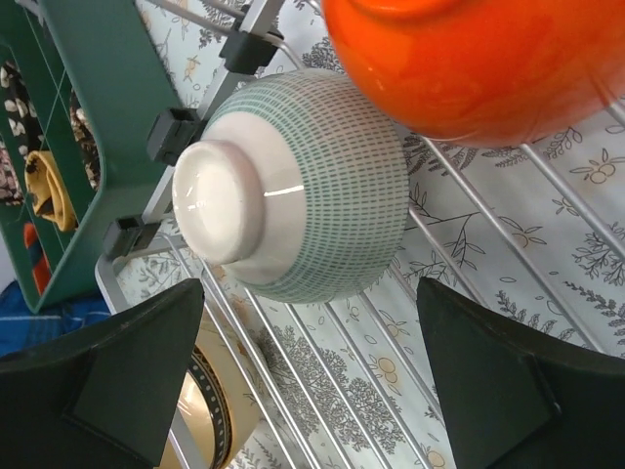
Quick one: depth of pixel [561, 209]? I need it in cm. Digits only. Answer: 16.2
What's the camera depth reading for pixel [201, 221]? I need it in cm. Digits only. Answer: 15.0
Estimate the camera's range to pixel [522, 227]. I need it in cm. Digits only. Answer: 17.2
What's the distance from my viewpoint to pixel [83, 267]? I need it in cm. Digits only. Answer: 36.4
is the camera less than 40 cm away from pixel [513, 289]
(Y/N) Answer: Y
What's the distance to pixel [594, 227] from the camera position? I need it in cm. Digits only. Answer: 15.3
Pixel [513, 289] from pixel [522, 227], distance? I need it in cm. Digits only. Answer: 3.0
Estimate the distance between the camera and pixel [197, 293]. I need it in cm. Digits only. Answer: 14.2
